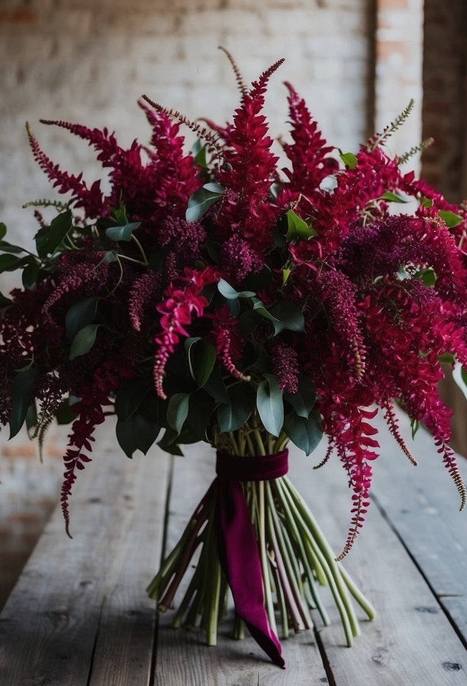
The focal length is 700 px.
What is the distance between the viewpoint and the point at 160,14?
3.33 meters

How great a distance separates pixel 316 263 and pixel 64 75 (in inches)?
114

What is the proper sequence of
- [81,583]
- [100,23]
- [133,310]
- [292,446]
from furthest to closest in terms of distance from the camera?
[100,23]
[292,446]
[81,583]
[133,310]

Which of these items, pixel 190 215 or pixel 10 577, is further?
pixel 10 577

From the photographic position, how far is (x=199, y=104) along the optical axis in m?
3.41

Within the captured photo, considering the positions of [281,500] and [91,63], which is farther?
[91,63]

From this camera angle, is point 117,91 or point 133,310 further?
point 117,91

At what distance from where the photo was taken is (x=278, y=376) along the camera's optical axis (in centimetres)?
83

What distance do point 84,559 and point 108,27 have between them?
2.75 metres

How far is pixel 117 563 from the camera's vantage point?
1339mm

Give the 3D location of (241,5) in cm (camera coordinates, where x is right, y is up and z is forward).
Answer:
(4, 161, 336)

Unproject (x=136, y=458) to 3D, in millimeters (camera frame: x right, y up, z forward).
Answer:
(-285, -339, 2076)

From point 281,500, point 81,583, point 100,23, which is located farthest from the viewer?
point 100,23

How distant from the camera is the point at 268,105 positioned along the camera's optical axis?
11.3ft

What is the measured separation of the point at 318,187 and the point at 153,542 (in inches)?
34.0

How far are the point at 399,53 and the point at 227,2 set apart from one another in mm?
858

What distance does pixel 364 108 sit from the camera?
3.47 metres

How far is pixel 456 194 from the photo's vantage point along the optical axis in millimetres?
3570

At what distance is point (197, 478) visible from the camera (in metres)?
1.87

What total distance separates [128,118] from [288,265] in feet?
9.10

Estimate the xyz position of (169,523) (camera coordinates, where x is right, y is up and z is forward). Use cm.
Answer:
(-14, -40, 155)

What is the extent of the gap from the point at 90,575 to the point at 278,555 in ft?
1.42

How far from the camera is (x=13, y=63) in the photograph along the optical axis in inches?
131
